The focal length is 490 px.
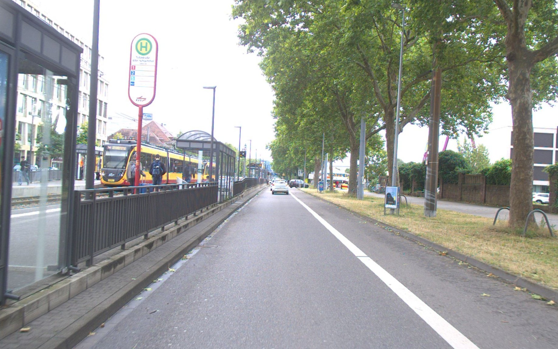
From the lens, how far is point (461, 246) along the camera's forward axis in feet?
36.1

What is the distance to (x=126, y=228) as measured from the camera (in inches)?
310

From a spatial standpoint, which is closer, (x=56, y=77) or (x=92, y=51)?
(x=56, y=77)

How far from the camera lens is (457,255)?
394 inches

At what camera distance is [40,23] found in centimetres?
528

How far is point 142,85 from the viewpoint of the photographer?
9632 millimetres

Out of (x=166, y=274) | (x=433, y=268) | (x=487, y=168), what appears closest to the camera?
(x=166, y=274)

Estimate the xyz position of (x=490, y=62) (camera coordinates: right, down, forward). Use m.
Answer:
(9.81, -4.94, 22.62)

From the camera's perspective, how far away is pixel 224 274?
801 cm

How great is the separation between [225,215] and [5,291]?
14857 millimetres

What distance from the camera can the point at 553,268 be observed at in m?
8.52

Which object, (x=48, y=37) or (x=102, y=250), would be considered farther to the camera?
(x=102, y=250)

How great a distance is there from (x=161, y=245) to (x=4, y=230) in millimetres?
5578

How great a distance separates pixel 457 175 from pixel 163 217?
36205 millimetres

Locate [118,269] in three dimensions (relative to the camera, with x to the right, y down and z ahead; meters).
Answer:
(-2.31, 1.31, 7.11)

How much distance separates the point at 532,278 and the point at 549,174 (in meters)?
23.8

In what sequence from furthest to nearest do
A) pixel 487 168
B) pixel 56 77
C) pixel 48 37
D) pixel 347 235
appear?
pixel 487 168
pixel 347 235
pixel 56 77
pixel 48 37

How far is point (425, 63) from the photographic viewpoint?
2444 centimetres

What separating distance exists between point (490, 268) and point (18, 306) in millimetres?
7225

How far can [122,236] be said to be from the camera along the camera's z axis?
303 inches

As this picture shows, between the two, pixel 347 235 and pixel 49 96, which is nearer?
pixel 49 96

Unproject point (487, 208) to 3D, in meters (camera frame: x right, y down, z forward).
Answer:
(13.27, 2.05, 31.13)

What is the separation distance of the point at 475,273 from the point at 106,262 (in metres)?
5.99
